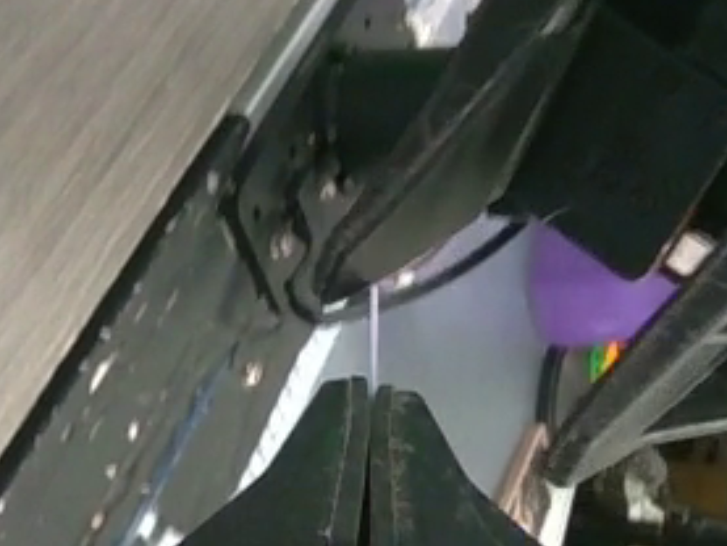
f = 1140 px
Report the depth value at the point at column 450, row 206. Estimated at 22.7 centimetres.
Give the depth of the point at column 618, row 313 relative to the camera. Maybe 84.0 centimetres.
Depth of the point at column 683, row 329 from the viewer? Depth: 18.6 centimetres.
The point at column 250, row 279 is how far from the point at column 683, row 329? The distance is about 29.6 centimetres.
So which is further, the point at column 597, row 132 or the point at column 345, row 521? The point at column 597, row 132 lies farther out.
